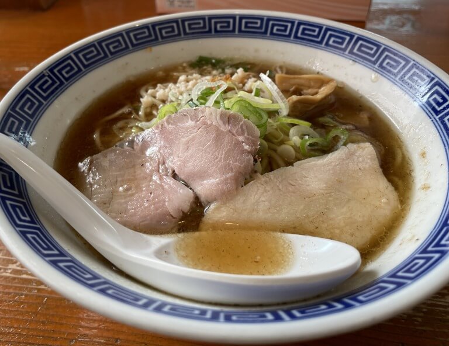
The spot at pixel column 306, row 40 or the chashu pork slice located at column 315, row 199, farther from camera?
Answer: the spot at pixel column 306, row 40
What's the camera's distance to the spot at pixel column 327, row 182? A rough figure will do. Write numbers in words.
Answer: twenty-two centimetres
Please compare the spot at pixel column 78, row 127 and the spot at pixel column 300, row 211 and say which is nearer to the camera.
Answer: the spot at pixel column 300, row 211
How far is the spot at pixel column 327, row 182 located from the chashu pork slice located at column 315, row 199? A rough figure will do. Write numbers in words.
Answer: one centimetre
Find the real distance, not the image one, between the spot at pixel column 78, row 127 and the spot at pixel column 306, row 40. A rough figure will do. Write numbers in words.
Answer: fourteen centimetres
